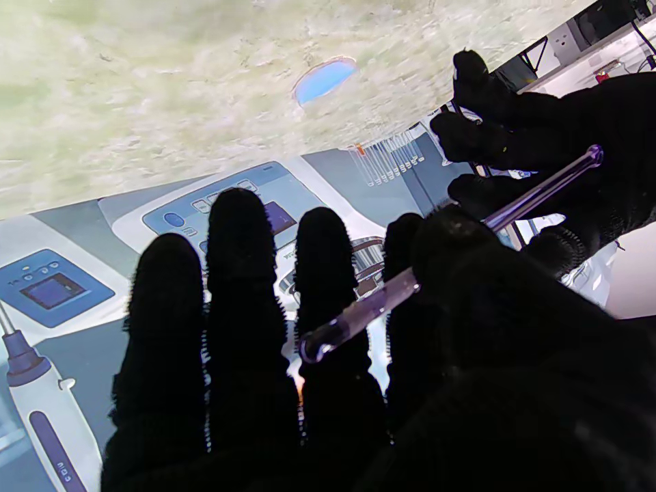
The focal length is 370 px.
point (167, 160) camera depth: 19.4 inches
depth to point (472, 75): 7.9 inches
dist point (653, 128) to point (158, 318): 9.9 inches
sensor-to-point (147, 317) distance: 3.7 inches
